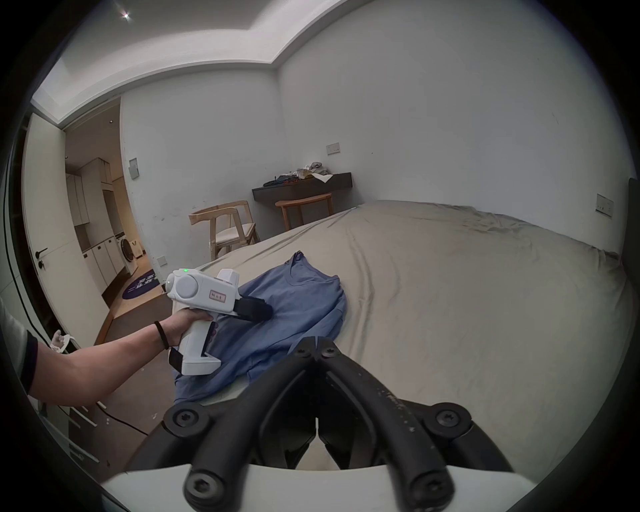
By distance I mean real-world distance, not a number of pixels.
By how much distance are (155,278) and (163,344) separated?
9.365 feet

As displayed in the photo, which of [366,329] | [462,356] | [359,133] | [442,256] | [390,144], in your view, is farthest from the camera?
[359,133]

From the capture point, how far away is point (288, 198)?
142.1cm

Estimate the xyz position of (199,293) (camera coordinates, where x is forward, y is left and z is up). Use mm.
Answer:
(261, 193, -60)

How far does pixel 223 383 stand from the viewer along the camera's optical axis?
25.3 centimetres

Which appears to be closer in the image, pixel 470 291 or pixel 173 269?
pixel 470 291

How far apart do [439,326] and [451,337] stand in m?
0.033

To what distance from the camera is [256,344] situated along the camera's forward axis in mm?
316

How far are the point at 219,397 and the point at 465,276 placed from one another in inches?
24.33

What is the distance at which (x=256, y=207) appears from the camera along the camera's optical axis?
6.768 ft

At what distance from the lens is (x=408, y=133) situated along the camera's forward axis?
1.033 meters

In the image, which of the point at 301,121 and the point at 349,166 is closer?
the point at 349,166

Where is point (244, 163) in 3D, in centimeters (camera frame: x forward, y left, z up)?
(183.2, 83.9, 103.2)

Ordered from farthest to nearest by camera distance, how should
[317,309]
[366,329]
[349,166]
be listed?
[349,166] → [317,309] → [366,329]

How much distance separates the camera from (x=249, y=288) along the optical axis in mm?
512

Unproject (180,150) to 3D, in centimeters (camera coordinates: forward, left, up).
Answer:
(136.3, 140.2, 106.1)

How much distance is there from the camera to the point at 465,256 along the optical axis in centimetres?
49.6

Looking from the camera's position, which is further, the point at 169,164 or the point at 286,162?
the point at 286,162

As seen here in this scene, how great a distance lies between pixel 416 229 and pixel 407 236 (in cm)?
10.0

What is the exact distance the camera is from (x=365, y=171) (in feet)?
4.781

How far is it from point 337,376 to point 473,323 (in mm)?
371

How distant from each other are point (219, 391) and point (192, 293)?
0.179 metres

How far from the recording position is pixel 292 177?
1.451 m
